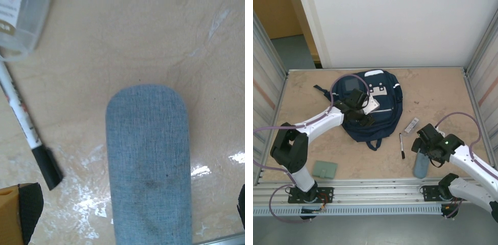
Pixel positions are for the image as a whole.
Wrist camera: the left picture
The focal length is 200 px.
- Distance the end effector must still advance to draw level with the pencil case at pixel (x=148, y=153)?
- around 1.8 in
- How far would the fingers have to move in a straight line to touch the marker pen at pixel (x=19, y=117)?
- around 5.5 in
